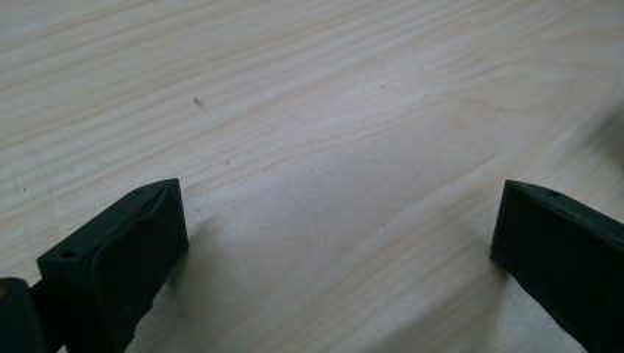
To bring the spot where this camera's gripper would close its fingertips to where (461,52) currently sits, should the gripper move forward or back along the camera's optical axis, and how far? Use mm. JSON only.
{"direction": "forward", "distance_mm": 19}

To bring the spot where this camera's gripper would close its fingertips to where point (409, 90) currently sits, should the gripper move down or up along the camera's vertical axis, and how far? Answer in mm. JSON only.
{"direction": "up", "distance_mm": 41}

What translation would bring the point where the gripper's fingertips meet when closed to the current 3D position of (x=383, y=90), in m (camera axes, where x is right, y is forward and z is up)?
(0.018, 0.010, 0.041)

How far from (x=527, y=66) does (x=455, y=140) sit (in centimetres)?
5.2

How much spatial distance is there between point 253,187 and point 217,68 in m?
0.056

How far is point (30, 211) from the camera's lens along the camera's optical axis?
102 millimetres

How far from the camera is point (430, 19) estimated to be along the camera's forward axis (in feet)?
0.466

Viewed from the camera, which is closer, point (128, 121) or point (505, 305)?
point (505, 305)

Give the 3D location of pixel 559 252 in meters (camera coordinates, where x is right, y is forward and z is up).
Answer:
(0.051, 0.065, -0.016)

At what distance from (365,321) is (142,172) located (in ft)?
0.280

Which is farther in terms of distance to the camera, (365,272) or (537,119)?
(537,119)

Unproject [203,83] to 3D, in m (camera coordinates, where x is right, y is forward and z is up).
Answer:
(-0.042, 0.125, 0.037)

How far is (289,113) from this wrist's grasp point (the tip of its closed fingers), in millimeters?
36

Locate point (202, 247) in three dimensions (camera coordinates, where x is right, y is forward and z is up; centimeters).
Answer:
(-3.3, 9.6, -2.1)

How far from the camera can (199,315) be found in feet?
0.288

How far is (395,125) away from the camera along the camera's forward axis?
116 millimetres

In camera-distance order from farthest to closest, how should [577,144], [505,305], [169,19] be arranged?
[169,19] → [577,144] → [505,305]

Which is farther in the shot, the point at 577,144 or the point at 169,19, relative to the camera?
the point at 169,19

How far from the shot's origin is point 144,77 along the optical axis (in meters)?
0.127

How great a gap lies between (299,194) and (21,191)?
0.302 ft

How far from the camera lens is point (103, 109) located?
120 mm

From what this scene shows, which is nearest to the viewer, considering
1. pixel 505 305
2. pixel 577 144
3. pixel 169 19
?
pixel 505 305

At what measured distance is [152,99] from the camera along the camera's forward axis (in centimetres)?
12.2

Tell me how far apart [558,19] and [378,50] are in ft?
0.281

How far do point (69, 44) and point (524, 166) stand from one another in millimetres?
185

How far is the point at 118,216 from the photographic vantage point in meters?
0.067

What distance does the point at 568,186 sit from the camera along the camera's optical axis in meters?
0.105
